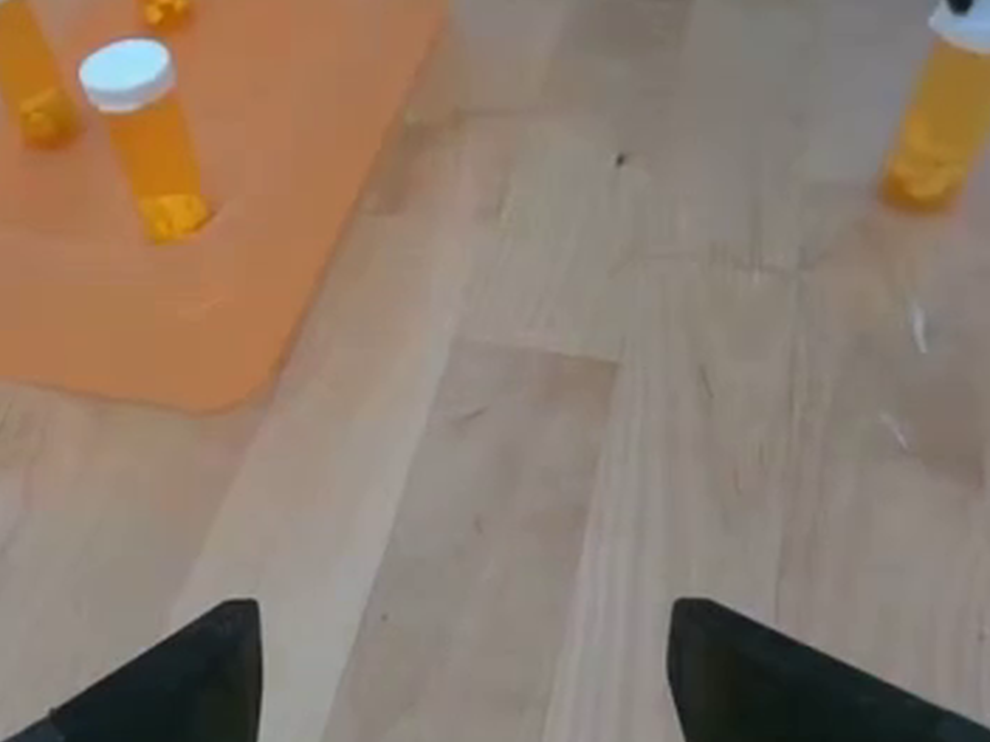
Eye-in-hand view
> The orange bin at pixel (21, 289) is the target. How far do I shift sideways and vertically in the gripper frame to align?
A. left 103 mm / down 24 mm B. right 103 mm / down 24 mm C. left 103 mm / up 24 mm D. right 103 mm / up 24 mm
C
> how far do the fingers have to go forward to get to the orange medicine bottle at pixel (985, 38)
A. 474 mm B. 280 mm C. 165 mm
C
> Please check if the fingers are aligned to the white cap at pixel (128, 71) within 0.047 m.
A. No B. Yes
A
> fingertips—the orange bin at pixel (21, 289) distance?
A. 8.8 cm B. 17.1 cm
B
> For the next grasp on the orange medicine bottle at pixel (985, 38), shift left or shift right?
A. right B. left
A
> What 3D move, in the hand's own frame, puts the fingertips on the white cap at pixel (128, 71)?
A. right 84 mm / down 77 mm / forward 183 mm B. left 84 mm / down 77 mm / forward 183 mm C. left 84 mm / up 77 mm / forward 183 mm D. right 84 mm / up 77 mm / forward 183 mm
C
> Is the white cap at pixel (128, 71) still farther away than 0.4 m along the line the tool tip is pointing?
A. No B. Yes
A
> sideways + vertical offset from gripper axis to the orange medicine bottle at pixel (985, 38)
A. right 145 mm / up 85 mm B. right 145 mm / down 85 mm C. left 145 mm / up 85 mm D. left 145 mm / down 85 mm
A
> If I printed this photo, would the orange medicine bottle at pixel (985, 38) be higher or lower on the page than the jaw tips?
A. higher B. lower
A
